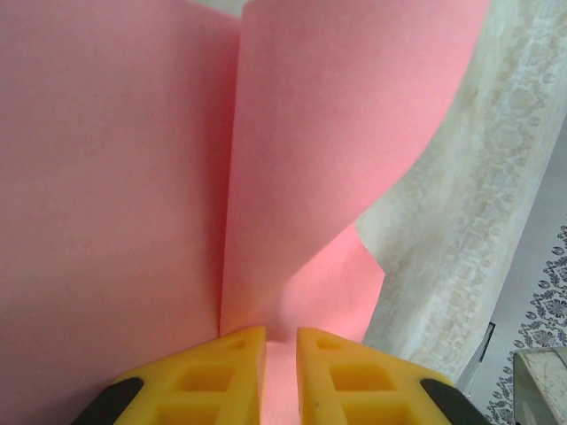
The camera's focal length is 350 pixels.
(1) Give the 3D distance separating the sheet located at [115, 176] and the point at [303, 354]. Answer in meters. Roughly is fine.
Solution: roughly 0.05 m
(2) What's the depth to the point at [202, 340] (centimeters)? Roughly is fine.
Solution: roughly 8 cm
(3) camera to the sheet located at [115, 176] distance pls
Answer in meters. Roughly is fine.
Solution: roughly 0.05 m
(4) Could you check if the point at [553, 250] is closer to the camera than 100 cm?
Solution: yes
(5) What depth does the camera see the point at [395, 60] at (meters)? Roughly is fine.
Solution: roughly 0.07 m
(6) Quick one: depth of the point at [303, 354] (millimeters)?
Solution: roughly 75 mm
